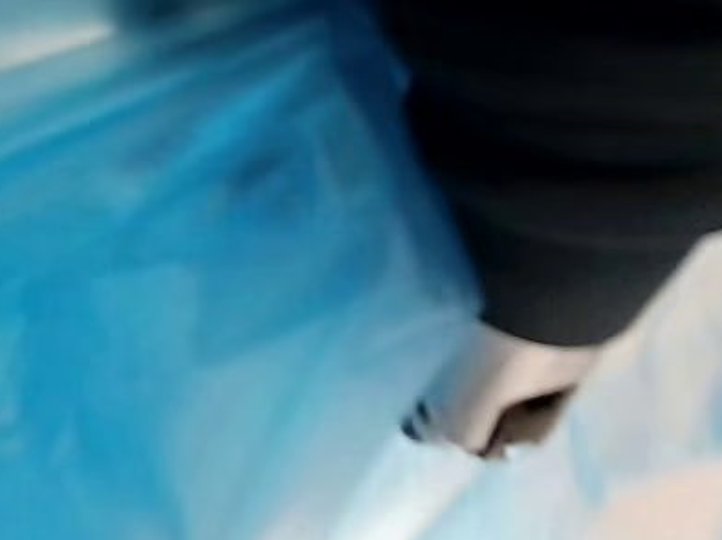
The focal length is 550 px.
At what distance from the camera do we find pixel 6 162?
0.427 ft

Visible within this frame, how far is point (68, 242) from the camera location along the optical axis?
0.444 ft

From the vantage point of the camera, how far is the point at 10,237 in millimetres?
132

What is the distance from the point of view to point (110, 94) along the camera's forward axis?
13.8cm

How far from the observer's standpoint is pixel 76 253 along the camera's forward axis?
136 mm

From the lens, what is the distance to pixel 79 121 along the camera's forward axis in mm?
136

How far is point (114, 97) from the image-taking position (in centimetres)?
13.8
